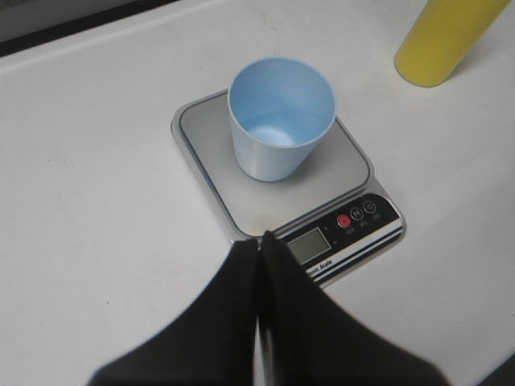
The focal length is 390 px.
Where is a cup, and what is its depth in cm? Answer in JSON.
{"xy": [279, 98], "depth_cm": 31.3}
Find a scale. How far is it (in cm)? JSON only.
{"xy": [335, 216], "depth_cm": 34.8}
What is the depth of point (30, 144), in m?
0.37
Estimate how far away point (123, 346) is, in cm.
30.4
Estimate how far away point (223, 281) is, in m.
0.09
